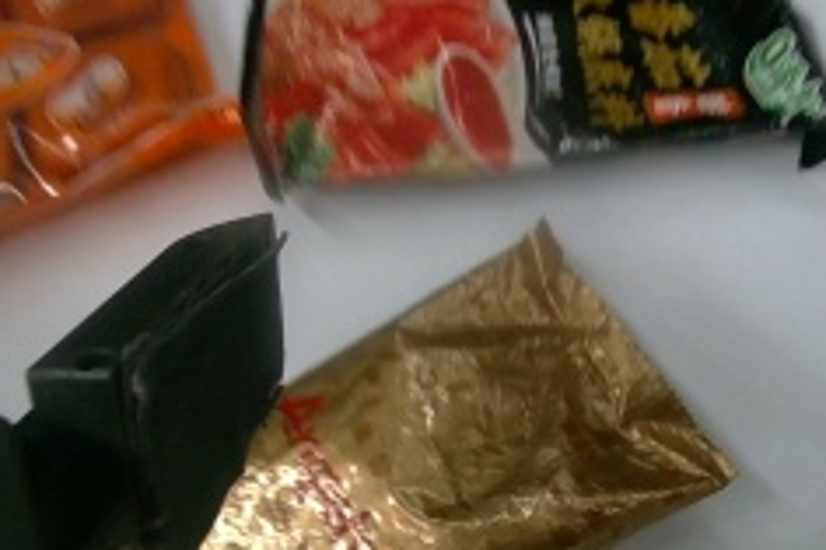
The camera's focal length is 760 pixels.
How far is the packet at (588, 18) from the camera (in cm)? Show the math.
True size ≈ 19.7 cm
Endpoints: (250, 36), (788, 8)
Apparent size = √((788 − 250)² + (36 − 8)²) = 539 px
Depth = focal length × true size / apparent size = 760 × 19.7 / 539 = 27.8 cm
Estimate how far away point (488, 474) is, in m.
0.19
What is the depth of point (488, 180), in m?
0.28
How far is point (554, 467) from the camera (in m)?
0.19
